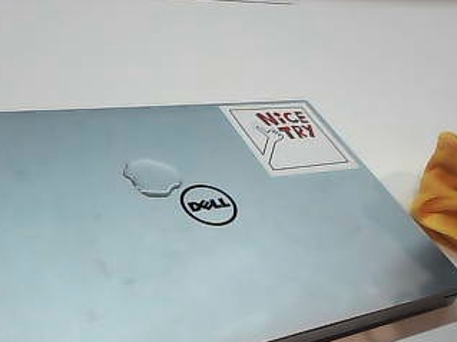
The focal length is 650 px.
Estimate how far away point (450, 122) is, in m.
0.68
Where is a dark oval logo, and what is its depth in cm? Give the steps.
Location: (208, 203)
Opposite edges: (181, 195), (235, 214)
Size in pixels = √((235 - 181)² + (214 - 195)²) = 57 px
Actual size ≈ 3.9 cm
Depth = focal length × actual size / size in pixels = 650 × 3.9 / 57 = 44.5 cm
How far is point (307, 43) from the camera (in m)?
0.71
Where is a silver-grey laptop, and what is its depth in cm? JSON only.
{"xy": [148, 249], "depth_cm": 39.6}
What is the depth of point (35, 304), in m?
0.34
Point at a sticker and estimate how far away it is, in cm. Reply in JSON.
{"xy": [287, 138], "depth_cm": 53.1}
